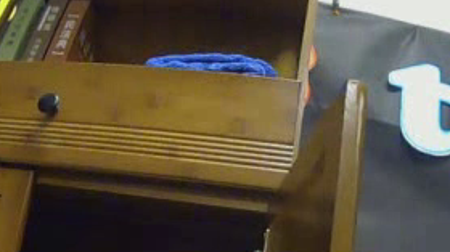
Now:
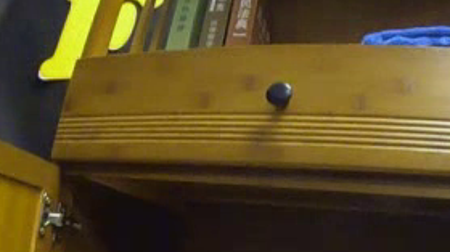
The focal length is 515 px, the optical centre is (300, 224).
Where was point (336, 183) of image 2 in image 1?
[83, 183]
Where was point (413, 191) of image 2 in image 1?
[145, 192]
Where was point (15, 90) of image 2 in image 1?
out of view
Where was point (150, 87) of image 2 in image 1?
out of view
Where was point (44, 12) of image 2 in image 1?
out of view
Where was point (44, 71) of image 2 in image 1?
out of view
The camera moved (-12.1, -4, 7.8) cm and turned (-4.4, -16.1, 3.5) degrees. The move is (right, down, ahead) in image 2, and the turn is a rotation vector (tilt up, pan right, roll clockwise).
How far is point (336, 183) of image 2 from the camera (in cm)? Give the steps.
In image 1: (83, 183)
Lens distortion: too large to triangulate
Depth by eye ≈ 49.2 cm
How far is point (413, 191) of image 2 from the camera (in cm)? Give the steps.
In image 1: (145, 192)
Lens distortion: too large to triangulate
Depth by eye ≈ 47.4 cm
